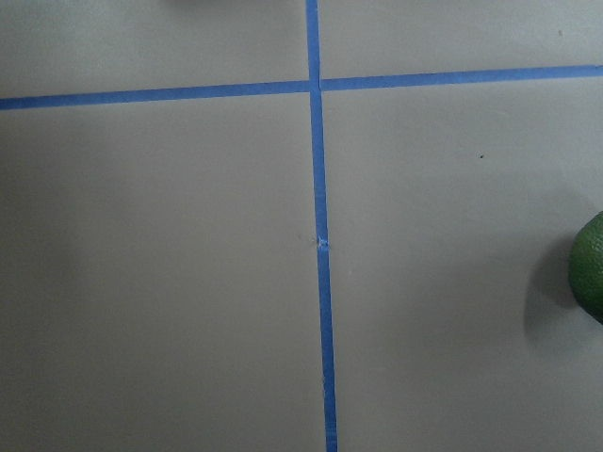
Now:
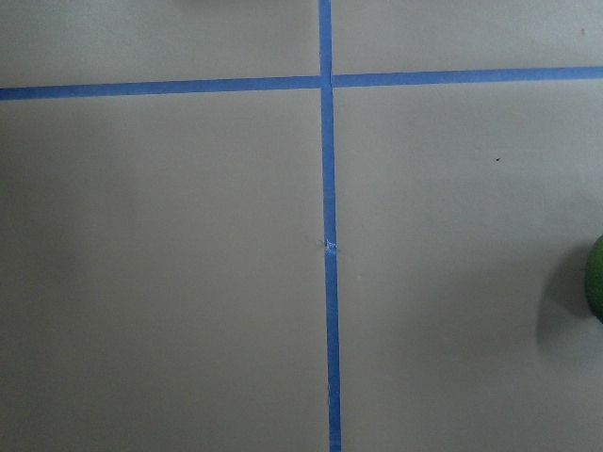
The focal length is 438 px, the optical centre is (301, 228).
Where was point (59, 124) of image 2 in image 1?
[60, 132]
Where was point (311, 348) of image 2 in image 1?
[306, 343]
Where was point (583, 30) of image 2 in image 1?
[560, 31]
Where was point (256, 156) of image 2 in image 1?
[249, 159]
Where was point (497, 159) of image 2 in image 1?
[481, 156]
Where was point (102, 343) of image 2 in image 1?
[104, 342]
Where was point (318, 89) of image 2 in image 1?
[308, 93]
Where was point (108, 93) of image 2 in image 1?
[106, 101]
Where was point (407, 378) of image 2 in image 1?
[399, 369]
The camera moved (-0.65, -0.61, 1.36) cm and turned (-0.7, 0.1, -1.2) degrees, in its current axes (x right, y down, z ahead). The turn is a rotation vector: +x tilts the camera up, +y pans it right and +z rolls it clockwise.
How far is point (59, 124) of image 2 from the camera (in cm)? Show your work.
Match in image 1: (60, 132)
Lens distortion: small
Corrected for the turn = (60, 132) rotated by (0.7, -0.1, 1.2) degrees = (60, 121)
Parallax in y = 121 - 124 = -3 px, too small to triangulate
Depth ≈ 36.1 cm
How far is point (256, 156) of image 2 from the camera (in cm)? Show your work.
Match in image 1: (249, 159)
Lens distortion: small
Corrected for the turn = (249, 159) rotated by (0.7, -0.1, 1.2) degrees = (250, 152)
Parallax in x = 250 - 256 = -6 px, too small to triangulate
Depth ≈ 35.8 cm
